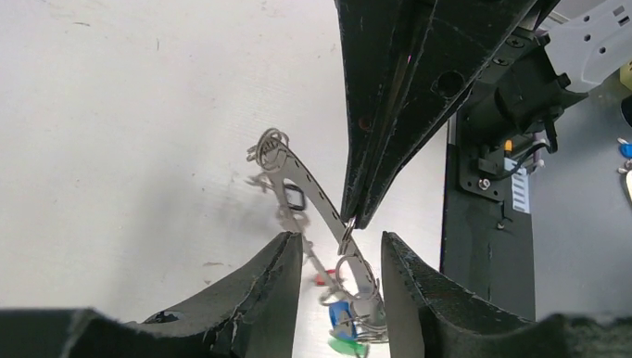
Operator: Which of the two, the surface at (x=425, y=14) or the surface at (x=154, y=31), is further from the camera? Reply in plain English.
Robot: Between the surface at (x=154, y=31) and the surface at (x=425, y=14), the one that lies farther from the camera is the surface at (x=154, y=31).
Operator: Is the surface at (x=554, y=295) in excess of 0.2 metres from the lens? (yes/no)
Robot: yes
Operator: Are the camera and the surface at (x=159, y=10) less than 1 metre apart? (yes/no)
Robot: yes
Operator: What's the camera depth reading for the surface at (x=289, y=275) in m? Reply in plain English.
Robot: From the viewpoint of this photo, the surface at (x=289, y=275) is 0.120 metres away.
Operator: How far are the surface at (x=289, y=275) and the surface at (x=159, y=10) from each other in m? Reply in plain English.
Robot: Taking depth into account, the surface at (x=289, y=275) and the surface at (x=159, y=10) are 0.410 metres apart.
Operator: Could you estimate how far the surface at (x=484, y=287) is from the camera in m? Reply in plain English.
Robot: The camera depth at the surface at (x=484, y=287) is 0.437 metres.
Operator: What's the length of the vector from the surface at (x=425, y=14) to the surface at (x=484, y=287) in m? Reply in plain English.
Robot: The segment joining the surface at (x=425, y=14) and the surface at (x=484, y=287) has a length of 0.403 metres.
